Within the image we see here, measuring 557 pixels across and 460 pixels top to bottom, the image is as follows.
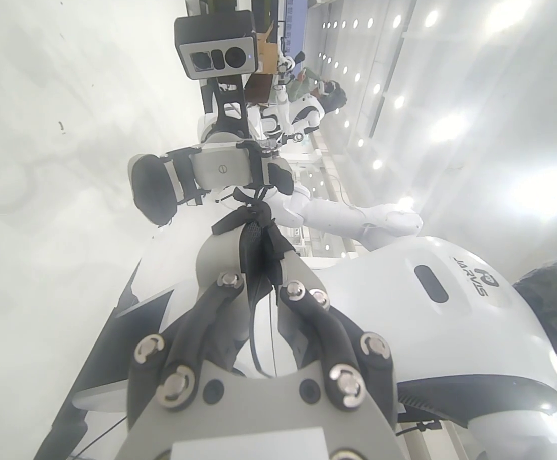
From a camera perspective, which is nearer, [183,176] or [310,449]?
[310,449]

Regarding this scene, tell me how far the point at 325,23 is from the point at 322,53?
0.612m

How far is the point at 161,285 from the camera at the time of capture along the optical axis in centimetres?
174.2

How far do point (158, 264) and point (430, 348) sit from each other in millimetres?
1777

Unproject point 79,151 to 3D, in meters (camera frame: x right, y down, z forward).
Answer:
(-0.226, -0.088, 0.243)

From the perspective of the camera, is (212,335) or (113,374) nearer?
(212,335)

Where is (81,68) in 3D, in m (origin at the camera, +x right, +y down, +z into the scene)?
(-0.224, -0.182, 0.243)

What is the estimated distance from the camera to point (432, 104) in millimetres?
4258

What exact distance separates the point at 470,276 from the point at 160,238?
182.7 centimetres

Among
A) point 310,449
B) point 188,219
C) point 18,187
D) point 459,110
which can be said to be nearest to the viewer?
point 310,449

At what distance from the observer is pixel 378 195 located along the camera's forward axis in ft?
17.841

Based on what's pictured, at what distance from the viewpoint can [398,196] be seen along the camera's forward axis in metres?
4.957

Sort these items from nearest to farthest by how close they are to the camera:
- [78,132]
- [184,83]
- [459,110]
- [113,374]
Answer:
[78,132] < [113,374] < [184,83] < [459,110]

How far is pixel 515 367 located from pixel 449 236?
467.9 centimetres

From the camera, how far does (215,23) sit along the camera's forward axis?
181 mm

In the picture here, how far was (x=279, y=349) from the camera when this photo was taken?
0.361 metres

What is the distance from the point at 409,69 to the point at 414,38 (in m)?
0.510

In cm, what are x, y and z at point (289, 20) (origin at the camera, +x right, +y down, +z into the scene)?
(23.1, -475.5, 517.4)

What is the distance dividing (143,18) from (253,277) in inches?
19.54

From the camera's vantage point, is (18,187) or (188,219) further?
(188,219)

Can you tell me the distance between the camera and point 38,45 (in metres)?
0.198

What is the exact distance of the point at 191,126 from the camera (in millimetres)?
581

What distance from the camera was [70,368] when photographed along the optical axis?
234mm
